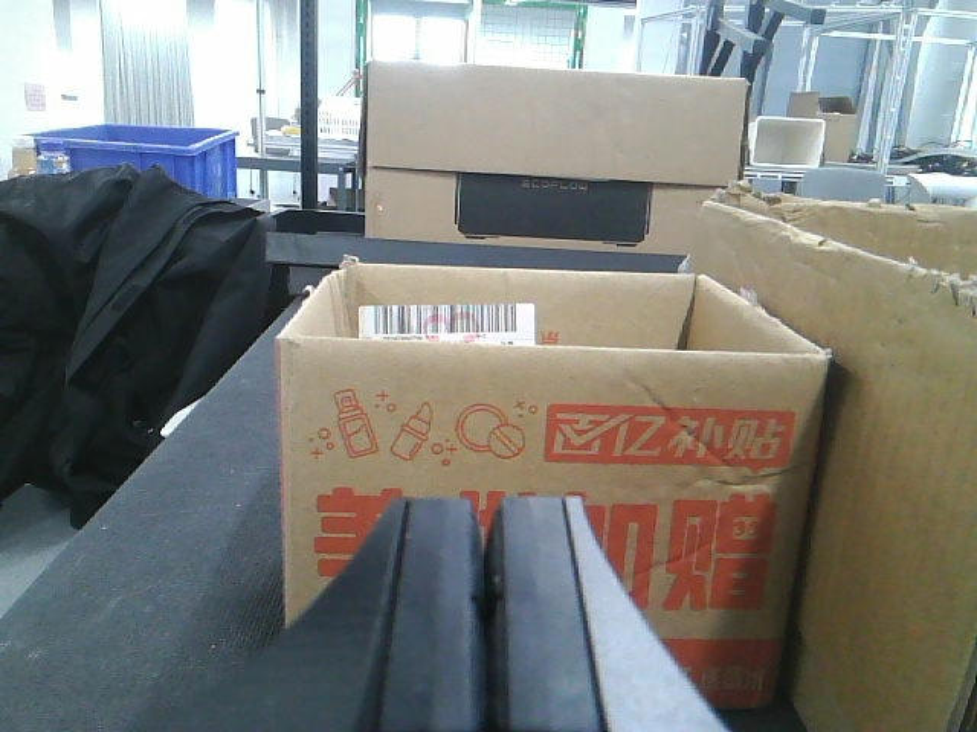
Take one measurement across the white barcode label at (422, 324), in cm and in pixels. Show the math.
Real size ≈ 9.5 cm
Edges: (359, 324), (535, 324)
Size in the image = 535 − 359 = 176 px
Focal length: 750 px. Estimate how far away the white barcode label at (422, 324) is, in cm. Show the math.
Depth = focal length × real size / size in the image = 750 × 9.5 / 176 = 40.5 cm
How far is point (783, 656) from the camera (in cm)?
30.8
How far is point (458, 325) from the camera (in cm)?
40.0
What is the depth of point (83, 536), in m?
0.42
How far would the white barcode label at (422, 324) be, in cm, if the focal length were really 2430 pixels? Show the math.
Depth = focal length × real size / size in the image = 2430 × 9.5 / 176 = 131.2 cm
